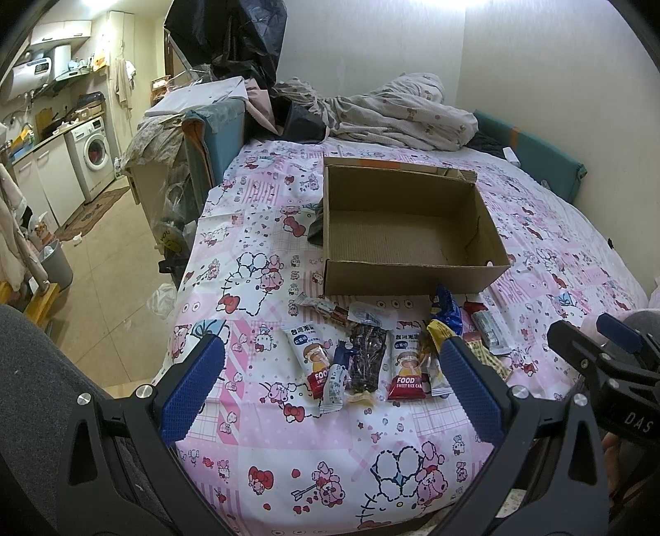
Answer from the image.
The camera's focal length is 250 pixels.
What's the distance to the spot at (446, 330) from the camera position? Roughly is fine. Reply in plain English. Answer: Depth: 282 millimetres.
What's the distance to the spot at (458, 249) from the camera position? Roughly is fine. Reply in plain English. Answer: Depth: 444 millimetres.
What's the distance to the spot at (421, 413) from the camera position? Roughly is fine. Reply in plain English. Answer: Depth: 240 millimetres.
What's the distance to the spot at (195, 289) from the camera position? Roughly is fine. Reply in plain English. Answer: Depth: 376 millimetres.
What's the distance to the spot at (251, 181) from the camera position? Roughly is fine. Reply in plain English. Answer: Depth: 613 millimetres.
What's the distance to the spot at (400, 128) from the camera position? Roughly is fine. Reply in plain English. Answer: Depth: 1011 millimetres.
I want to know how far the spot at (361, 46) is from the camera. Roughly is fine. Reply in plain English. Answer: Depth: 1238 millimetres.
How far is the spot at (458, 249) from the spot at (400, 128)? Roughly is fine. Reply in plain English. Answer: About 821 millimetres, straight-line.
